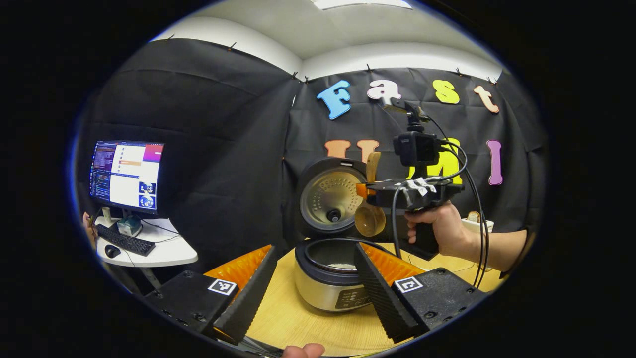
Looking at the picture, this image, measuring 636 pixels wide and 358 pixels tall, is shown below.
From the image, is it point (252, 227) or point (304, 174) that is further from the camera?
point (252, 227)

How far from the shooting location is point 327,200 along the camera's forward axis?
0.403 m

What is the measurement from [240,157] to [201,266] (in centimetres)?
79.3

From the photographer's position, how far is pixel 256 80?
79.8 centimetres

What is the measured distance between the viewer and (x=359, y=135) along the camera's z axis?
2.912ft

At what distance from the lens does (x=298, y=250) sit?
32.1 centimetres

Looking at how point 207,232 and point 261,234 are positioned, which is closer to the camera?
point 207,232

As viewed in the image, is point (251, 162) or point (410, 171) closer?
point (410, 171)

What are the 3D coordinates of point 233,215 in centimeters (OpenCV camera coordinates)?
(-46.7, 22.2, 78.3)

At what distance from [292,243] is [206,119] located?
3.212 ft

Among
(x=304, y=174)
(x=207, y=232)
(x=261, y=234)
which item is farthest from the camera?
(x=261, y=234)

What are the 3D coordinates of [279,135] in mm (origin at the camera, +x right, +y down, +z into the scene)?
(-246, -344, 1001)

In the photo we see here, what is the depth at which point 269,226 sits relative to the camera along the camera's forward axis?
0.908 m

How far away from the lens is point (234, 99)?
0.730 metres

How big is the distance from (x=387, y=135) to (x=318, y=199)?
2.216ft

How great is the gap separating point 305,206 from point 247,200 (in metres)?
0.593

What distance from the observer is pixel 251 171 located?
2.839 ft

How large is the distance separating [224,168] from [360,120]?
872 mm

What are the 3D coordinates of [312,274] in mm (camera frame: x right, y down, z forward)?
(-6, 189, 234)

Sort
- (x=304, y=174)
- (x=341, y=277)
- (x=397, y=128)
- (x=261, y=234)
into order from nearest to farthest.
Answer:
(x=341, y=277) → (x=304, y=174) → (x=397, y=128) → (x=261, y=234)

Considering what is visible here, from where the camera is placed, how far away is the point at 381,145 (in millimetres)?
822

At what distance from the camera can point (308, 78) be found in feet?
3.927

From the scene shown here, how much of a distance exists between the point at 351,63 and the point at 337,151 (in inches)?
38.65
